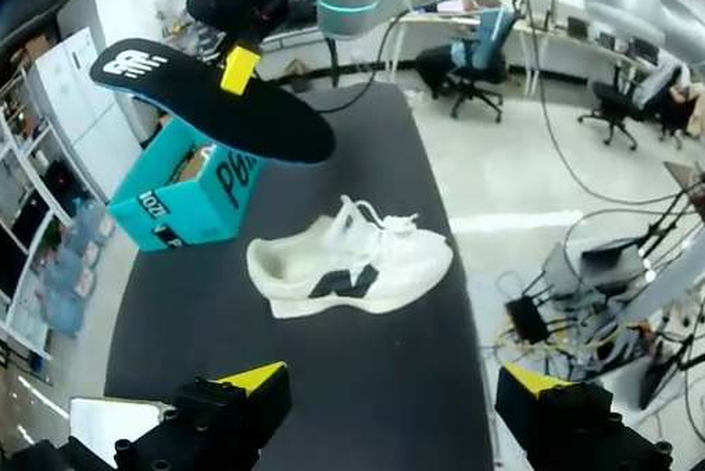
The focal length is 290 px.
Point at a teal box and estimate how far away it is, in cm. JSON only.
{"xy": [164, 214], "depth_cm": 42.0}
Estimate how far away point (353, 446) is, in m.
0.313
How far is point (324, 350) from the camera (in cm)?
38.8
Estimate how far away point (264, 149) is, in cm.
20.9
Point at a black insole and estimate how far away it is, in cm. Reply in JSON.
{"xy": [265, 122], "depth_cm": 21.0}
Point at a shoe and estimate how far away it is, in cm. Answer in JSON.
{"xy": [371, 263], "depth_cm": 38.1}
